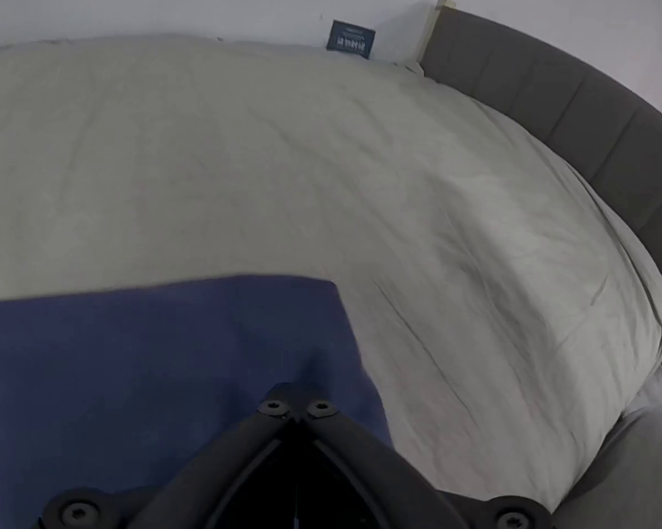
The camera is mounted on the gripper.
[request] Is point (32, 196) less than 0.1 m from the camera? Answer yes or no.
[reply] No
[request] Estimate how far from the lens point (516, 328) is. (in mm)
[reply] 263 mm from the camera.
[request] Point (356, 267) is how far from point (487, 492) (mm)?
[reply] It's about 192 mm.
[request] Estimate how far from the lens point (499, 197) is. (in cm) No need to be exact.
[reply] Depth: 43 cm.
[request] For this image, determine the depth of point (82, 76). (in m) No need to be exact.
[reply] Looks like 0.35 m.
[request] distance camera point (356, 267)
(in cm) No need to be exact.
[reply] It's 25 cm away.
